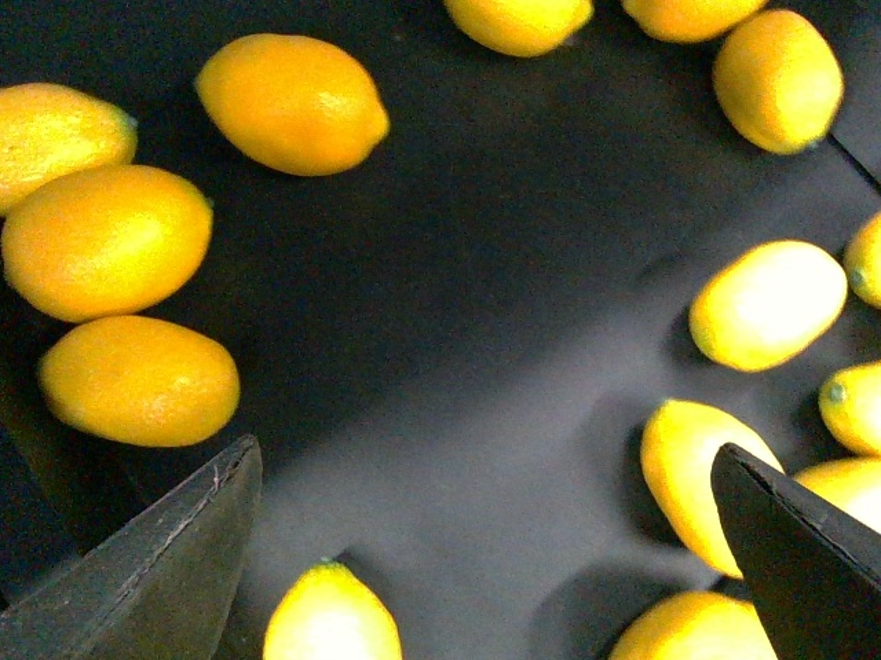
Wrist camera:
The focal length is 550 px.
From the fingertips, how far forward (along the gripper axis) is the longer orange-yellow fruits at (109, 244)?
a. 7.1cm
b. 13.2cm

b. 13.2cm

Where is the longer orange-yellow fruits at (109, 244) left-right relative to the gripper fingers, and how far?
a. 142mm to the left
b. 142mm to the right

a. 142mm to the left

